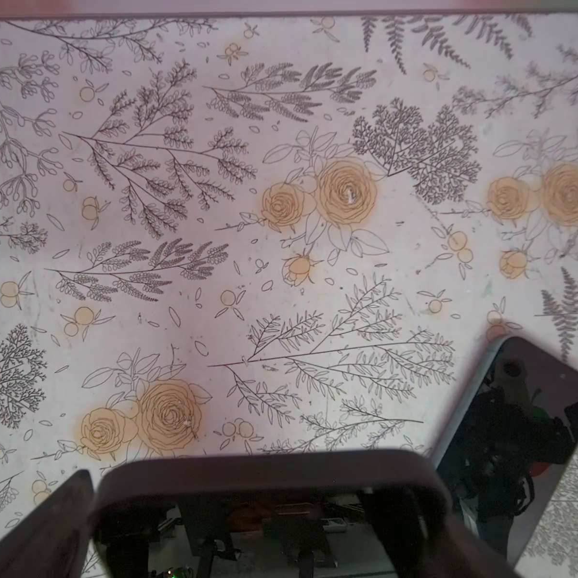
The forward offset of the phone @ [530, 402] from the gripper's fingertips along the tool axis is 8.2 cm.
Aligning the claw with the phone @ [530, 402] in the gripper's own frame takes 16.9 cm right and 4.9 cm down.
